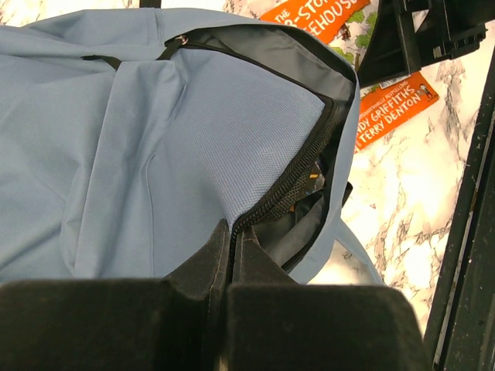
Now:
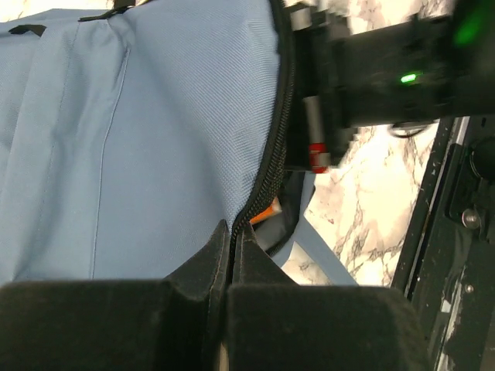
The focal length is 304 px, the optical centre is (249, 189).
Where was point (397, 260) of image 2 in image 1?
[446, 243]
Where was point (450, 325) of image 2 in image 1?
out of view
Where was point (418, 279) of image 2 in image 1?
[470, 261]
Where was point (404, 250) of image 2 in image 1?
[452, 231]
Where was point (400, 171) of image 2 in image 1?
[443, 147]
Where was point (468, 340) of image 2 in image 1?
out of view
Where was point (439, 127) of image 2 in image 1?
[483, 96]
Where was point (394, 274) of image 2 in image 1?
[443, 257]
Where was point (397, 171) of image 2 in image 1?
[439, 148]
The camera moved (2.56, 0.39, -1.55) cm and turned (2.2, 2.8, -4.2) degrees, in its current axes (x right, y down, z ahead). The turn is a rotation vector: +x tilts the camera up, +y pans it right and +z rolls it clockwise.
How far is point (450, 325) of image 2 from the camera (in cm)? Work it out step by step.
In image 1: out of view, so can't triangulate
Depth ≈ 41.0 cm
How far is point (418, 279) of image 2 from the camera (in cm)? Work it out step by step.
In image 1: (470, 261)
Lens distortion: small
Corrected for the turn = (470, 261) rotated by (-2.2, -2.8, 4.2) degrees = (444, 286)
Shift in x = 444 − 418 = 26 px
Pixels from centre = 444 − 249 = 195 px
Depth = (focal length × move right − pixels from centre × move ahead) / shift = (304 × 2.56 − 195 × (-1.55)) / 26 = (778.24 − (-302.25)) / 26 = 1080.49 / 26 = 41.6 cm
